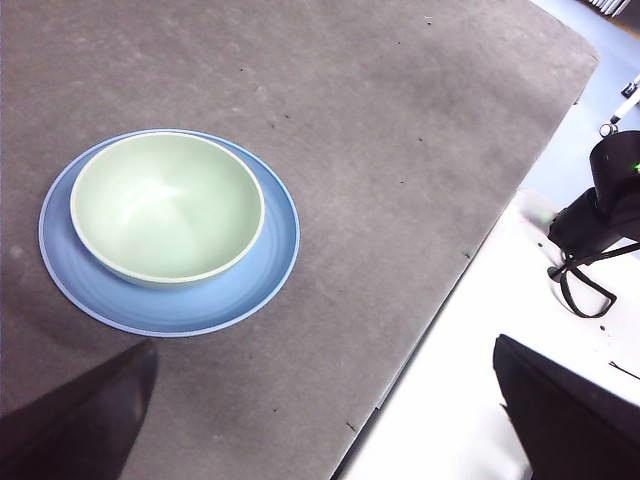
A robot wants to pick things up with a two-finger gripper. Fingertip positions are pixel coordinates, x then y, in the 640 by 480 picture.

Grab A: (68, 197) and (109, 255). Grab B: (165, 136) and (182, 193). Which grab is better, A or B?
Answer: B

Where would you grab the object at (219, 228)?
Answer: [[42, 222], [132, 229]]

